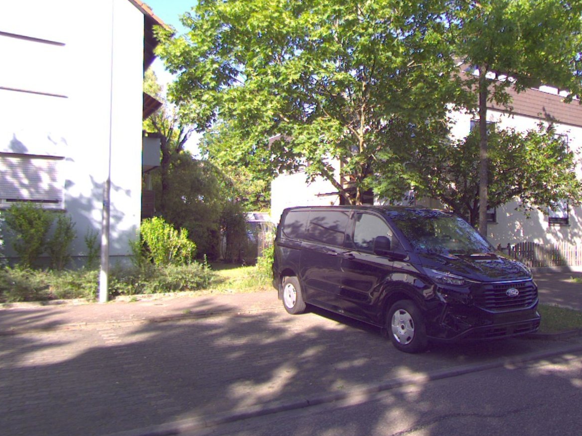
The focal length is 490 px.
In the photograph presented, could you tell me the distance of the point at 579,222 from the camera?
23.3 meters

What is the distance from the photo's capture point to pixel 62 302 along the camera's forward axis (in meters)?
9.28

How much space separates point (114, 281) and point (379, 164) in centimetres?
635

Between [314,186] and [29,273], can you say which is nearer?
[29,273]

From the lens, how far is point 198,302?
9.45m

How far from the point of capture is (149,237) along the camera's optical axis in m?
12.8

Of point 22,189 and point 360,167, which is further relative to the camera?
point 360,167

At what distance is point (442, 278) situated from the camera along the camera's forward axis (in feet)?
19.7

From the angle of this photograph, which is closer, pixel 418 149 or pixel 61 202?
pixel 61 202

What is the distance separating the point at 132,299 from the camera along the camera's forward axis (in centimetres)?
978

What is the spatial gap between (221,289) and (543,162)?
11.4 m

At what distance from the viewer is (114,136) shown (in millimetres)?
12884

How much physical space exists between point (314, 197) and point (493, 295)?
19.9m

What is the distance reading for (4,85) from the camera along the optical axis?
38.3ft

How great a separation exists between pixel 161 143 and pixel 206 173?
2243 mm

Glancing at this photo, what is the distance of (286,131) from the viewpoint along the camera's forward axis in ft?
32.4

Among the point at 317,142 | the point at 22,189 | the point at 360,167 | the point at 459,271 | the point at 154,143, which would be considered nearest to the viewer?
the point at 459,271

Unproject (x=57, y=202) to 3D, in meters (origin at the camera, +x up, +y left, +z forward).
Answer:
(0.38, 5.81, 12.34)

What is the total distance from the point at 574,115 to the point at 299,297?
20438mm

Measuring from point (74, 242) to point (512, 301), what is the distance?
10.3 meters

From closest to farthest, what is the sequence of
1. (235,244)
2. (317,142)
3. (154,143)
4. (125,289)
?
(125,289), (317,142), (154,143), (235,244)

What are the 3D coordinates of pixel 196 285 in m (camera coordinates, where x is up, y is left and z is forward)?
(-1.47, 2.13, 11.17)

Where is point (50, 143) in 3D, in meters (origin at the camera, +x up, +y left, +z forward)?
(1.76, 5.87, 12.14)
